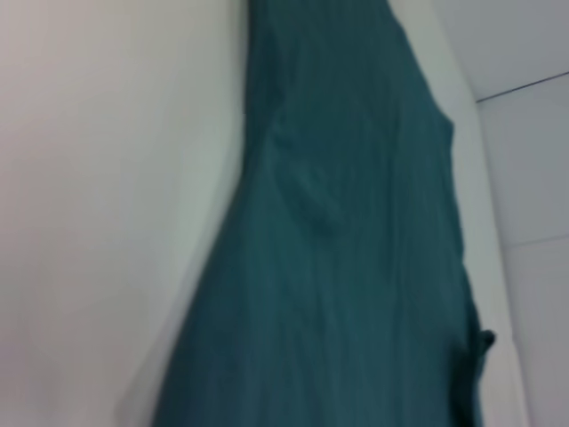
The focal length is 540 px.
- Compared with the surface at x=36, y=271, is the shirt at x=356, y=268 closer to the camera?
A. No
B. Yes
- A.
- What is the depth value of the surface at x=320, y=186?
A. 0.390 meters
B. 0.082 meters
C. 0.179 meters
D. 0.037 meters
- A.
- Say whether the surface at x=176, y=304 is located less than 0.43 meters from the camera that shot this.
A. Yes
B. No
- A.
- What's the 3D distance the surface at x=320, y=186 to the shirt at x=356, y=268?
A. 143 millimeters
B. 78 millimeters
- B.
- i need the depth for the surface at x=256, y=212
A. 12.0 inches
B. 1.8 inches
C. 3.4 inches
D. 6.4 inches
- A.
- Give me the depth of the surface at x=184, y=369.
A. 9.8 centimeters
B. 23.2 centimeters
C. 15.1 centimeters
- B.
